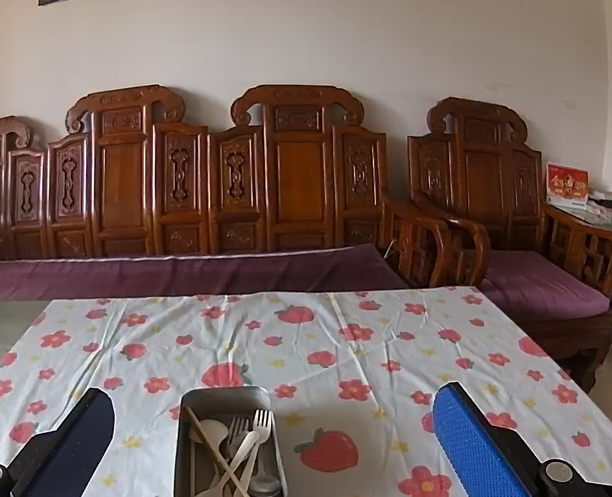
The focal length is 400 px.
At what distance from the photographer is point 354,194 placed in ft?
5.039

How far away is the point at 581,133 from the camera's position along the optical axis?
1646mm

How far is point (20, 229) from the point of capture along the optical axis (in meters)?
1.379

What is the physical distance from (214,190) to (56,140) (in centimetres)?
72.8

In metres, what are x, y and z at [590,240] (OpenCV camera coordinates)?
(1.135, -0.056, 1.291)

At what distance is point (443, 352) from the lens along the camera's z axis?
0.695 meters

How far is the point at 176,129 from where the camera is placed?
143.3 cm

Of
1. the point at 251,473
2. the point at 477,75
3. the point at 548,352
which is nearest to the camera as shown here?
the point at 251,473

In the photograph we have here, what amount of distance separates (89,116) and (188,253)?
705 mm

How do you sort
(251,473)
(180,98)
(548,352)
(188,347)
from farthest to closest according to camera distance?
(180,98), (548,352), (188,347), (251,473)

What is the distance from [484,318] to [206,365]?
59.9cm

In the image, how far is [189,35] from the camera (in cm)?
136.7

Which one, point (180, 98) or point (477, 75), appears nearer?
point (180, 98)

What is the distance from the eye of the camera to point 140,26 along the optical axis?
1.321 metres

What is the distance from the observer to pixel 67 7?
4.052 feet

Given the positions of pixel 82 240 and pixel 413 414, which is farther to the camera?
pixel 82 240

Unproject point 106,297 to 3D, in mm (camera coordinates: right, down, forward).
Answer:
(-603, 142, 1097)

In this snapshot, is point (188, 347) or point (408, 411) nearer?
point (408, 411)

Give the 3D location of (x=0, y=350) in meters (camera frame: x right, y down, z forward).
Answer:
(-0.613, 0.197, 0.610)

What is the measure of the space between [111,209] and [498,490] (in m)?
1.596

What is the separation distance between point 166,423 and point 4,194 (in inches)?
58.67

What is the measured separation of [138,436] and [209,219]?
108.1 centimetres

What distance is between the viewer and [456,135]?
5.085ft
